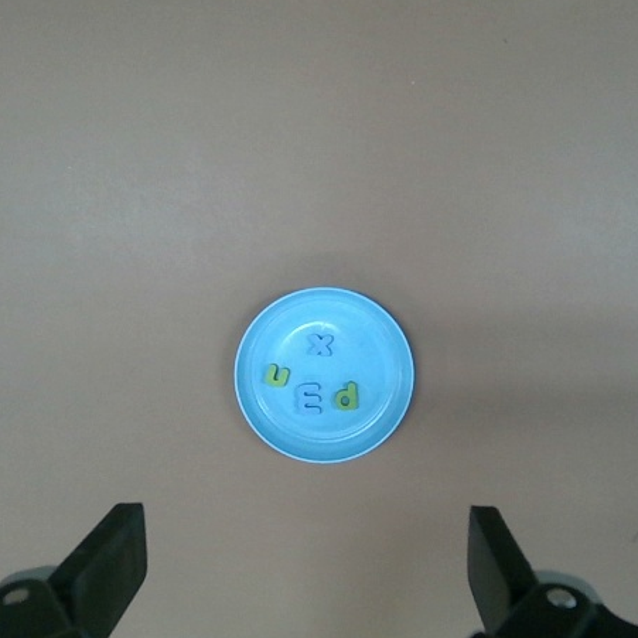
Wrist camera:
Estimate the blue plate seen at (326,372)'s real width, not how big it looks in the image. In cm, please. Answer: 20.0 cm
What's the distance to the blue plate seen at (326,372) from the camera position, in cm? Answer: 63.0 cm
